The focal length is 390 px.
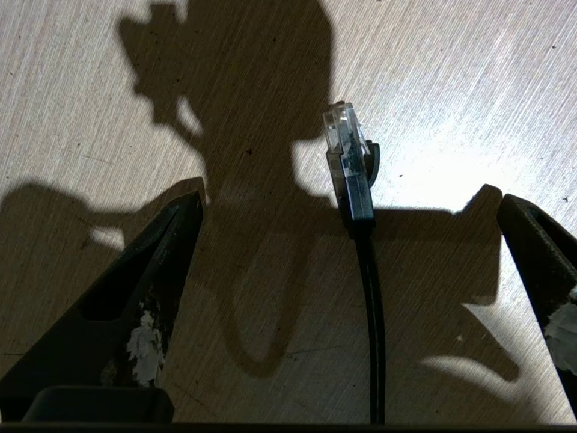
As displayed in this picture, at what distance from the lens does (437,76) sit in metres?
0.123

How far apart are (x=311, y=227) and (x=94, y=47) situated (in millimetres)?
92

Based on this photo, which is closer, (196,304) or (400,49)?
(400,49)

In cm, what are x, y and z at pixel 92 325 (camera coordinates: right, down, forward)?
(-3.6, 2.0, 7.5)

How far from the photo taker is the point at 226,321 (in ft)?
0.476

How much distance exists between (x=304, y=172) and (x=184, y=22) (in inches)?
2.42

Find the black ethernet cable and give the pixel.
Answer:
(371, 300)

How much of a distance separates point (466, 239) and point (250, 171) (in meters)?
0.079

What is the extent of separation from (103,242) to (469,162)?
0.131 metres

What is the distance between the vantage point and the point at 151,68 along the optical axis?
0.433 ft

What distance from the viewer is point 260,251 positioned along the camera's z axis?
0.139 m

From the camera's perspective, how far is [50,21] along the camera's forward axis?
0.132 metres

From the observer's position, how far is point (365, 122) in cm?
12.9

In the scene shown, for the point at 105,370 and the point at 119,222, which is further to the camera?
the point at 119,222

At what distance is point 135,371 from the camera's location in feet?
0.255

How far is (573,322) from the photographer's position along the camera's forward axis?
0.264 ft

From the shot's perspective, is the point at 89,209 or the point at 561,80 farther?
the point at 89,209

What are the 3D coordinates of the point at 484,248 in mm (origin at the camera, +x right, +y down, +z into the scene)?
(69, 11, 131)
